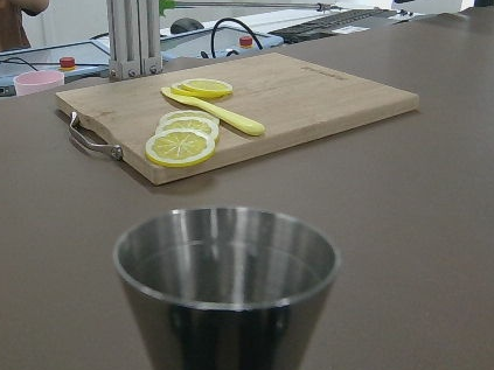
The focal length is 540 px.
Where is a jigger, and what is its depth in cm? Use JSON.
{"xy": [228, 283], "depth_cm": 14.4}
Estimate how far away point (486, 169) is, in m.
0.46
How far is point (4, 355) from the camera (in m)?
0.28
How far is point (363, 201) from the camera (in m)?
0.41
